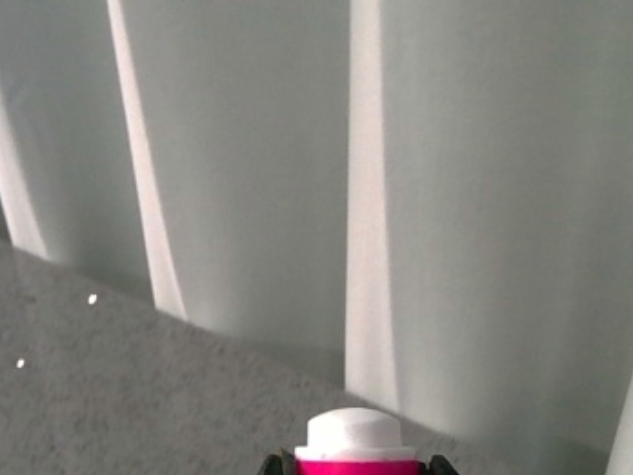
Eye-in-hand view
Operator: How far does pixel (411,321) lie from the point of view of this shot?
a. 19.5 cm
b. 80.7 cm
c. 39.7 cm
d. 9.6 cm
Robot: c
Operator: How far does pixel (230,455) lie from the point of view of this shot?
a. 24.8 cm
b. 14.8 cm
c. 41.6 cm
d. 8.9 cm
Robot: c
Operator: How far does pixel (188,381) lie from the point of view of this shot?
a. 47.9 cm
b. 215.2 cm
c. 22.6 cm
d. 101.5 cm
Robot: a
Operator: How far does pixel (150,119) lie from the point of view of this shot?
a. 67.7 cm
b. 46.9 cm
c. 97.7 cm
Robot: b
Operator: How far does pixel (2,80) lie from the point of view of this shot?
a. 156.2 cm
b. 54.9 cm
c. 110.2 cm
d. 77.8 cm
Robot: b
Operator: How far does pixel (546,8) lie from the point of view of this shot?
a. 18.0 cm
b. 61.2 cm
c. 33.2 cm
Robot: c
